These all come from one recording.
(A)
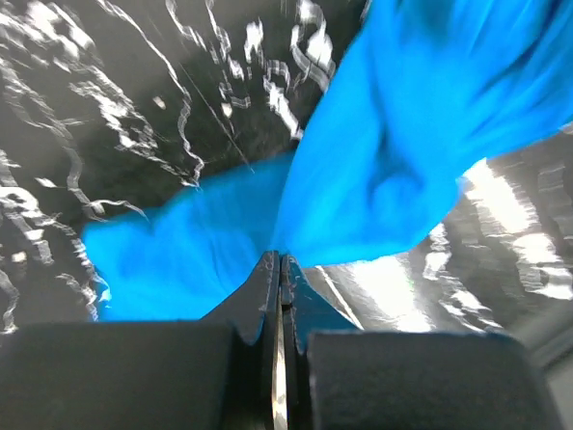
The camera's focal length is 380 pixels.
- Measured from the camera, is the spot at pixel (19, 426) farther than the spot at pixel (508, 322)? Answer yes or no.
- no
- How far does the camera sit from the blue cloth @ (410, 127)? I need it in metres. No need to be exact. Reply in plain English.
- Depth: 0.25 m.
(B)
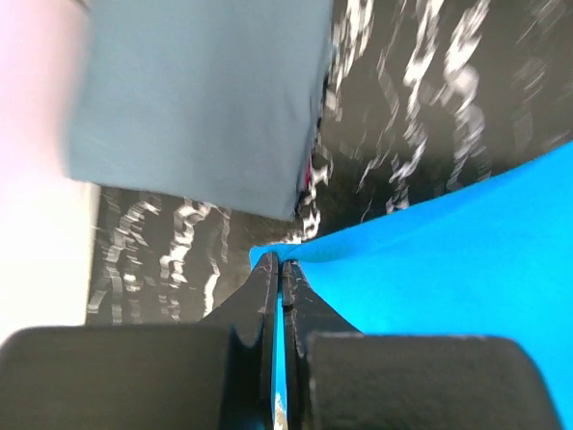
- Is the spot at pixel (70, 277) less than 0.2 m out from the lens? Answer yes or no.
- no
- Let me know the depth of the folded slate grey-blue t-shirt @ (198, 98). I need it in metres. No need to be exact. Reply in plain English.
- Maybe 0.36 m.
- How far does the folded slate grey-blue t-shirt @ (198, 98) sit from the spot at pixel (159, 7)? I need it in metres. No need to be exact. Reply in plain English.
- Around 0.10 m.
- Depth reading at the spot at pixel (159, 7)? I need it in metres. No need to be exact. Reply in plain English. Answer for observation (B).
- Around 0.37 m.
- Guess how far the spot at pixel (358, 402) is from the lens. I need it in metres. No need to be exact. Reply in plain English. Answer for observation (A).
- The spot at pixel (358, 402) sits about 0.03 m away.
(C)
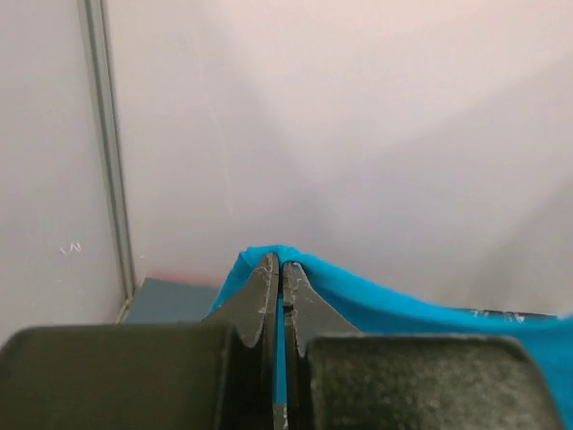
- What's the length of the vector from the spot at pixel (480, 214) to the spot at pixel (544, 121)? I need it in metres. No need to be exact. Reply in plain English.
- Just about 0.22 m.
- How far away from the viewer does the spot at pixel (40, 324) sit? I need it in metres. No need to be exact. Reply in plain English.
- The camera is 0.54 m from the spot at pixel (40, 324).
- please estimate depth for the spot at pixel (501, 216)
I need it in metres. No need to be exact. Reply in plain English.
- Looks like 0.84 m.
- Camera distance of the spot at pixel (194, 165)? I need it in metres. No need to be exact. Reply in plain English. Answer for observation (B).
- 0.36 m or so.
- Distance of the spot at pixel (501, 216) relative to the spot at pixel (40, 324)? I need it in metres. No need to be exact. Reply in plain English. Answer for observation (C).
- That's roughly 0.91 m.
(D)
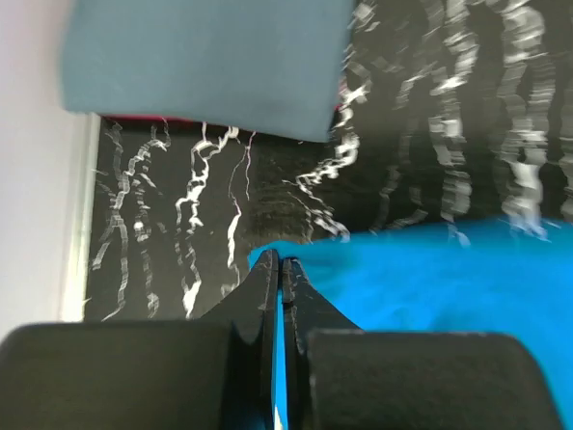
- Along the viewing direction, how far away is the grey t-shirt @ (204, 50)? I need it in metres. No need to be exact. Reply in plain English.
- I'd say 0.30 m.
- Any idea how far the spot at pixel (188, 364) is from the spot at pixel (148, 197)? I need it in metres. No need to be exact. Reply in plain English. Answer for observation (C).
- Just about 0.81 m.
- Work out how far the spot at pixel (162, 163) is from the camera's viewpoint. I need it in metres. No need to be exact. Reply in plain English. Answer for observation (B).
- It's about 0.36 m away.
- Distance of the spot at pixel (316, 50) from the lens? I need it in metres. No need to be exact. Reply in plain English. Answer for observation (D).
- 0.30 m or so.
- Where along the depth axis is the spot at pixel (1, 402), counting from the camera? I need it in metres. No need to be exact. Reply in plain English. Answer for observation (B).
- Close to 0.03 m.
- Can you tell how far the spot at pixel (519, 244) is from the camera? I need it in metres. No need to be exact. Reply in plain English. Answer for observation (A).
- Its depth is about 0.28 m.
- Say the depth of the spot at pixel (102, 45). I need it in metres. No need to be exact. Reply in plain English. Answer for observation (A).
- About 0.27 m from the camera.
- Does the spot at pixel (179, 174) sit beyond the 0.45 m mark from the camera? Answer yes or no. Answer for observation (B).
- no
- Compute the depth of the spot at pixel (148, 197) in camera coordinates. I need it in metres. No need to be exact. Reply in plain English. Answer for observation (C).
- Approximately 0.79 m.
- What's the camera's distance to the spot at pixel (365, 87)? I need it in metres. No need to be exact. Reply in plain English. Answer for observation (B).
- 0.38 m, roughly.
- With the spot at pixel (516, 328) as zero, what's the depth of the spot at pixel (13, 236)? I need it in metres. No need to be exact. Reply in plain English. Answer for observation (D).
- Roughly 0.07 m farther from the camera.
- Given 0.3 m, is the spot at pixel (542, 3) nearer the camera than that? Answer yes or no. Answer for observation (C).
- no
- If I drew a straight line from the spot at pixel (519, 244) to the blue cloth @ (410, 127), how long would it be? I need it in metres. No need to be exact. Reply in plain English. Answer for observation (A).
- ~0.12 m
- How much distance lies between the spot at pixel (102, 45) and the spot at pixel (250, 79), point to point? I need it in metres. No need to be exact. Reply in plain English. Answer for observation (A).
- Roughly 0.11 m.
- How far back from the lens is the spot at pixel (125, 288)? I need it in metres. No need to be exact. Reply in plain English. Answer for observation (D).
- The depth is 0.36 m.
